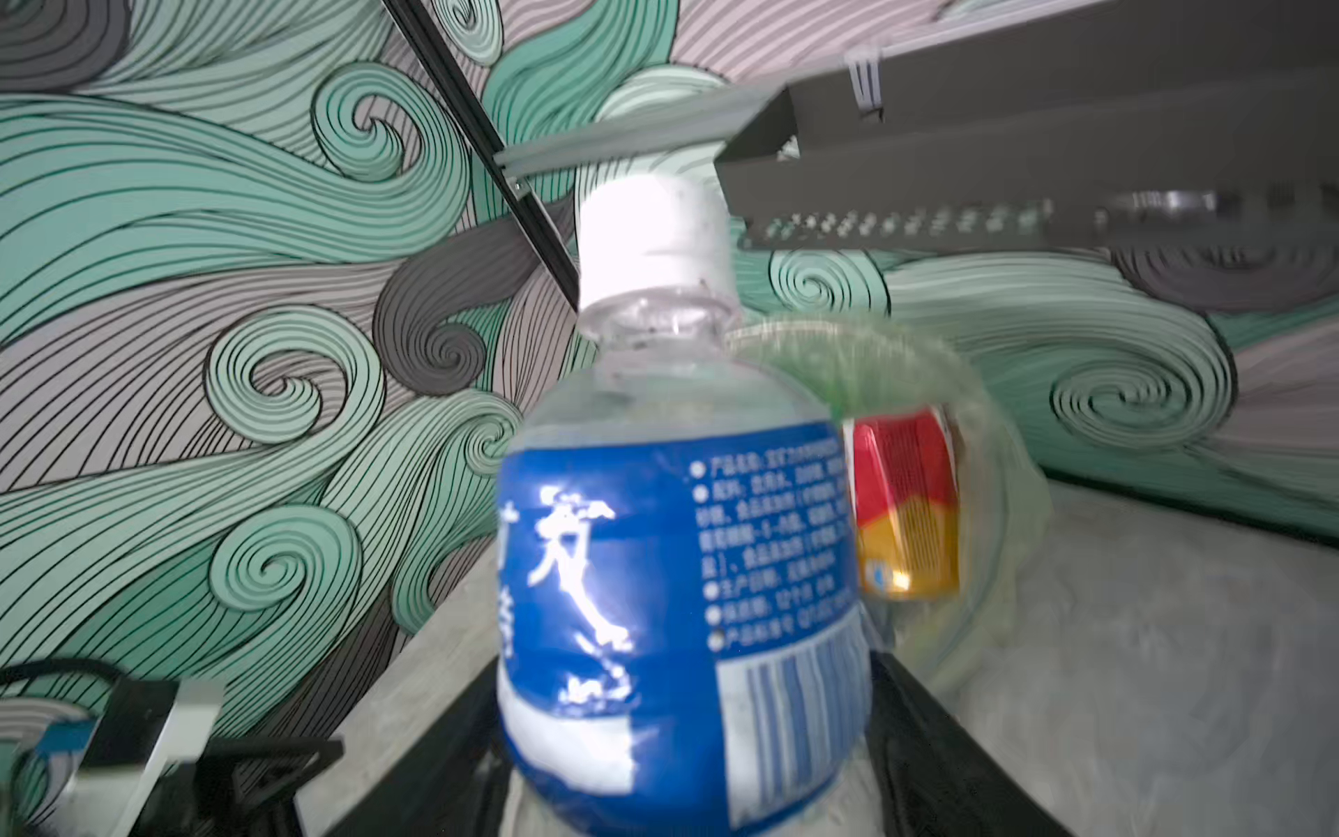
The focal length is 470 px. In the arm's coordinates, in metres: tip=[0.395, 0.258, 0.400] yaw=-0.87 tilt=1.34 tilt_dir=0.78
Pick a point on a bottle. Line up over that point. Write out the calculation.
Bottle: at (685, 658)
Where the gripper would land: (682, 681)
Gap right in the picture: about 0.011 m
Gap up in the picture: about -0.008 m (measured in the arm's xy plane; from this camera angle, the point appears above the landing spot)
Picture right, in the arm's axes = (cos(yaw), sin(yaw)) = (cos(-0.87), sin(-0.87)) = (0.645, -0.764)
Picture up, in the arm's axes = (-sin(yaw), cos(yaw)) = (0.764, 0.645)
Move = gap right * picture right + gap up * picture up = 0.011 * (0.645, -0.764) + (-0.008) * (0.764, 0.645) = (0.001, -0.014) m
Target = tip + move = (0.395, 0.258) + (0.001, -0.014) = (0.396, 0.244) m
Length of the move = sqrt(0.001^2 + (-0.014)^2) = 0.014 m
Lined up before moving (within 0.02 m)? 0.014 < 0.02, so yes
